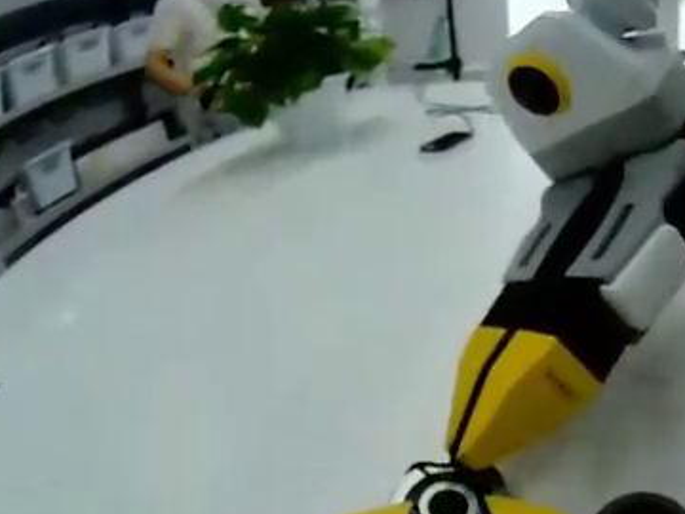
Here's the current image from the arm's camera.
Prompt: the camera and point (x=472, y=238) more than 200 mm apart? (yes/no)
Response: yes

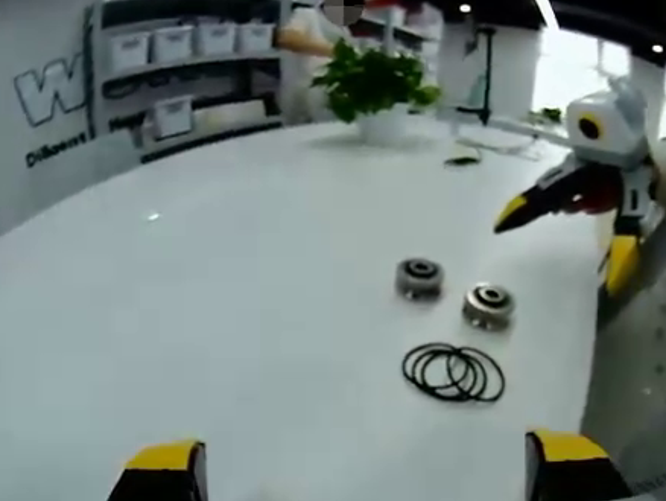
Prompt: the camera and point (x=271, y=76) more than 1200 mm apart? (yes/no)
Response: yes

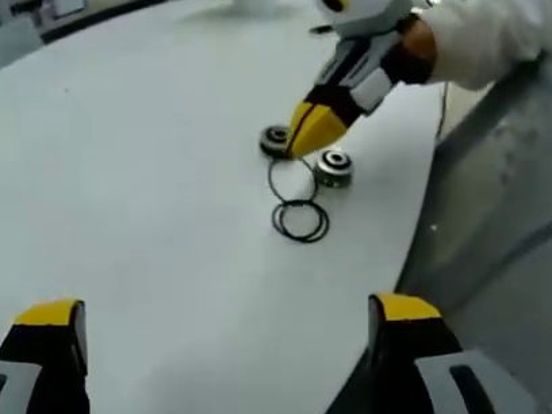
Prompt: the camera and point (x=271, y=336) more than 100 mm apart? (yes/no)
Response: yes

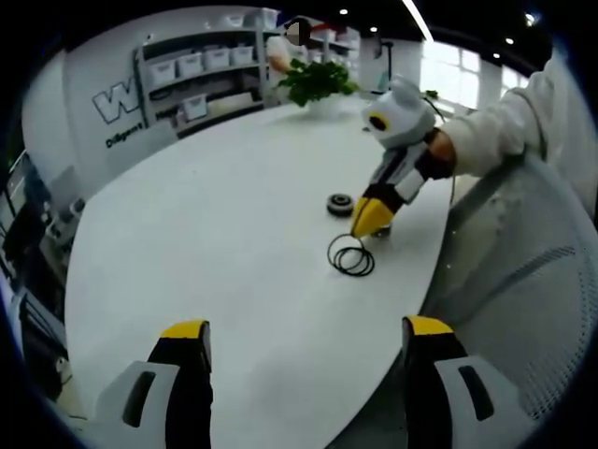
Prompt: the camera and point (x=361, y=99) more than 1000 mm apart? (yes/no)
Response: yes

